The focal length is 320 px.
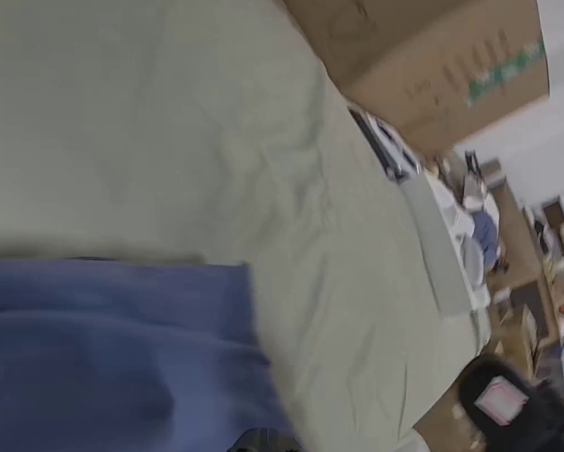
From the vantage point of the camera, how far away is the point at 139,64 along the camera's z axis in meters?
0.272

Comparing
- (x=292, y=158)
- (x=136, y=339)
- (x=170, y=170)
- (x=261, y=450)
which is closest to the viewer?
(x=261, y=450)

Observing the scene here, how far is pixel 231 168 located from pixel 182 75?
0.123 meters

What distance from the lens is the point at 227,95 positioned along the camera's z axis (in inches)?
13.50

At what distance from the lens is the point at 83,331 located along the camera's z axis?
0.136m

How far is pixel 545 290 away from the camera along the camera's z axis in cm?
155.6

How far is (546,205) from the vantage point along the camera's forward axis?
2069 millimetres

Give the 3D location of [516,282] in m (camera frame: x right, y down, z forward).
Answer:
(0.993, 0.182, 1.094)

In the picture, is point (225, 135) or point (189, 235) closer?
point (189, 235)

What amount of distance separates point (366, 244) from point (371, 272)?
4.1 centimetres

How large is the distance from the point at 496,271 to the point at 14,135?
138.1 cm

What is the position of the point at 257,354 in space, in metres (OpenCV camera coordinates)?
(-0.017, 0.090, 0.209)

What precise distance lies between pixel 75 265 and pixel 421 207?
22.67 inches

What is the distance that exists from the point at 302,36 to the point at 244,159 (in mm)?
561

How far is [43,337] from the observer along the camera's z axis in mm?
119

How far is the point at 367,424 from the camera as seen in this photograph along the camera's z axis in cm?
26.7

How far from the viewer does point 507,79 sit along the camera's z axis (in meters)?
0.654

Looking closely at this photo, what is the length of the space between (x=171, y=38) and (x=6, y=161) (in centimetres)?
25.5

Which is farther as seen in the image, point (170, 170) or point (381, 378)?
point (381, 378)

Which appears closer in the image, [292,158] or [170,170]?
[170,170]

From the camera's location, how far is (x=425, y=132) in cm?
84.7

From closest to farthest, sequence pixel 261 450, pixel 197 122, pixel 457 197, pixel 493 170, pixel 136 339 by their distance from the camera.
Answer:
pixel 261 450 < pixel 136 339 < pixel 197 122 < pixel 457 197 < pixel 493 170

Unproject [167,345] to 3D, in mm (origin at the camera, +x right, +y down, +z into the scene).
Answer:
(-67, 67, 166)
